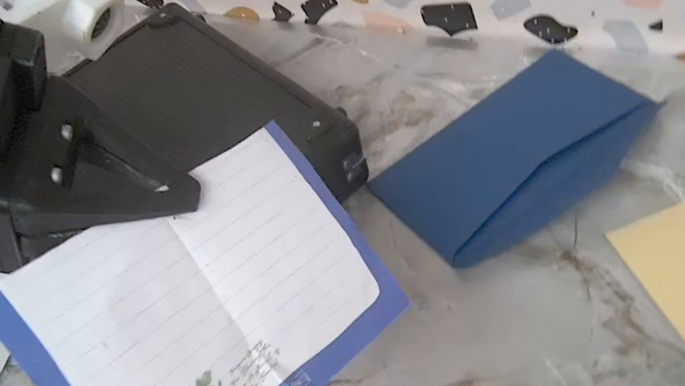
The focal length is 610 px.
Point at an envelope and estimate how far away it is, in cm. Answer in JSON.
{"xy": [538, 145], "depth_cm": 49.5}
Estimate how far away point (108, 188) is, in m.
0.277
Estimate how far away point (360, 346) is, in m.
0.303
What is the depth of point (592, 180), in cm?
44.3
